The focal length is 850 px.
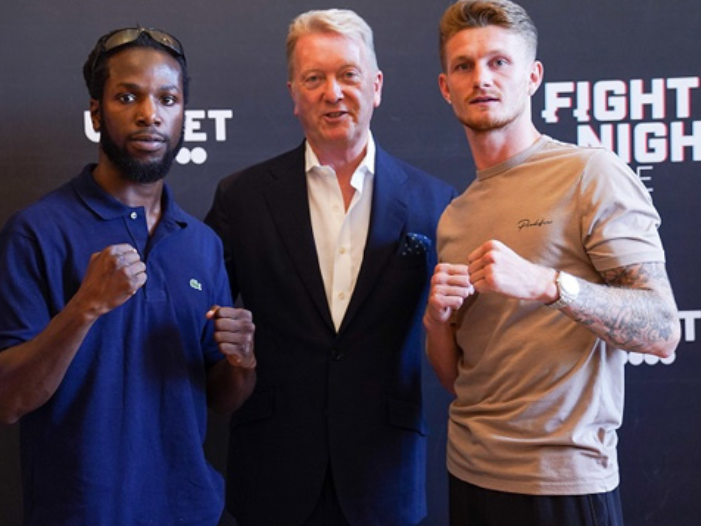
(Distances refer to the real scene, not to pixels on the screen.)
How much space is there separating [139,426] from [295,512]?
530mm

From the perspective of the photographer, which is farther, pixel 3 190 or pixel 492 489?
pixel 3 190

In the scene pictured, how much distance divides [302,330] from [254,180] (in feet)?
1.42

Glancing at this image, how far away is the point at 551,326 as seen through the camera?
177 cm

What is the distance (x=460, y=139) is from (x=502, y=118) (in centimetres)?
77

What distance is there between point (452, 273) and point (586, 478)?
49 cm

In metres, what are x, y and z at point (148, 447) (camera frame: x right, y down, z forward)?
(-0.41, 0.37, 1.72)

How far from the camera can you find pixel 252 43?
2.59m

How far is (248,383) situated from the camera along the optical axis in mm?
1905

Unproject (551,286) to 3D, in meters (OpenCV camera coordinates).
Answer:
(0.38, 0.04, 1.63)

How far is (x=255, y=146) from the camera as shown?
2.61 m

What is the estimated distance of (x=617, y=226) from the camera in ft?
5.57

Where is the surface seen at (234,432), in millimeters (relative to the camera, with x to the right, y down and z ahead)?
(-298, 436, 2190)

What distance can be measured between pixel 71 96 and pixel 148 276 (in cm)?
105

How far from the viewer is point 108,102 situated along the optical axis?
1813mm

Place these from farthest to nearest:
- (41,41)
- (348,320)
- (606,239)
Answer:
(41,41) > (348,320) > (606,239)

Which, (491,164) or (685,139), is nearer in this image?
(491,164)

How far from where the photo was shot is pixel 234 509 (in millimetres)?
2151

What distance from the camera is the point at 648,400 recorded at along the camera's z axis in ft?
8.74

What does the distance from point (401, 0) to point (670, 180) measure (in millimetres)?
996

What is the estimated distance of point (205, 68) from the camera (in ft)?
8.47

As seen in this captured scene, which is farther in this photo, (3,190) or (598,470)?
(3,190)

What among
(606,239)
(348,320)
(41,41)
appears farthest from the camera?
(41,41)
